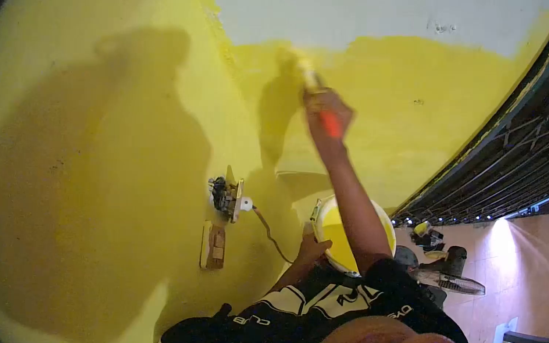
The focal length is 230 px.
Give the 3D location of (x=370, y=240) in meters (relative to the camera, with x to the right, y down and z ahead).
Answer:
(0.172, 0.127, 0.368)

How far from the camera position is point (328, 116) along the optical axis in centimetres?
33.5

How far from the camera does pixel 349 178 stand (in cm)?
37.6

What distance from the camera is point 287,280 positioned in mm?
492

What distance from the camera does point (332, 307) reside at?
32.3 centimetres

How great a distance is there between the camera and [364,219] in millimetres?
372

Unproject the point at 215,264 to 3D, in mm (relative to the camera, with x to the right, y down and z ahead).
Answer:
(-106, 160, 362)

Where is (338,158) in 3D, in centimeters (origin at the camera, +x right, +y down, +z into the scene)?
(10.7, -2.2, 36.7)

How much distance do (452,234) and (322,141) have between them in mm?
1947

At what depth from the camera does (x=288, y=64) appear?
372 mm

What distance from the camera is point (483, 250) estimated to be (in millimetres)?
1336

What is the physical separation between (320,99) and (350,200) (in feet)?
0.594

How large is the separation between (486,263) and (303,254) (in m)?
2.128

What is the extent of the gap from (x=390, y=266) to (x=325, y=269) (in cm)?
21.6

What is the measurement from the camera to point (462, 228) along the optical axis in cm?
147.0

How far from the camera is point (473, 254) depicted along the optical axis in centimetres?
137.0
